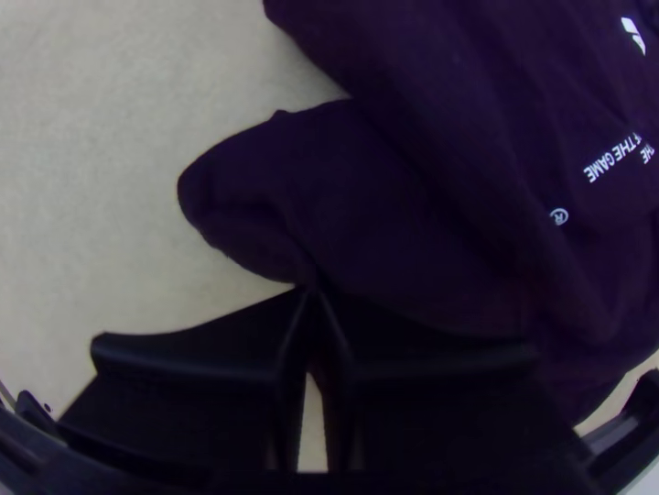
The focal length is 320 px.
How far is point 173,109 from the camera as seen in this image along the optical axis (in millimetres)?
114

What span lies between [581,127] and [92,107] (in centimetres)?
24.9

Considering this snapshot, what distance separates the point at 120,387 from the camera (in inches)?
1.45

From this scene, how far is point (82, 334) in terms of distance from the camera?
122mm

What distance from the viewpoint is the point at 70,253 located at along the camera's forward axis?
118 millimetres

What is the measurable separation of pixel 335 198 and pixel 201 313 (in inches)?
2.89

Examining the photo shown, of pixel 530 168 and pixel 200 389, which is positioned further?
pixel 530 168

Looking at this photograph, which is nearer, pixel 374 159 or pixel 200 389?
pixel 200 389

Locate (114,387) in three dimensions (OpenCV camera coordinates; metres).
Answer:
(-0.032, 0.023, 0.036)

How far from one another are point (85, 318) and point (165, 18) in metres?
0.16

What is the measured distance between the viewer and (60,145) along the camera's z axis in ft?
0.37

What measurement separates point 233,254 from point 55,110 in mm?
135

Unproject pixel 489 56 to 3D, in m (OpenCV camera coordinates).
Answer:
(0.077, -0.087, 0.114)

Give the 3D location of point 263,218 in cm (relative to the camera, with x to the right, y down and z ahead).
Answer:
(-2.4, -1.0, 11.3)

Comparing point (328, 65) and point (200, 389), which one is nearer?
point (200, 389)

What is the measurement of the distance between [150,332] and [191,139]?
3.46 inches

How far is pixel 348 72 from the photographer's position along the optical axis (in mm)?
110

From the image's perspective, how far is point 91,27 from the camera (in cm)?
10.5

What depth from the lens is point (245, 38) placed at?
113 millimetres

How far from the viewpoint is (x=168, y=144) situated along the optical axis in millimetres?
116
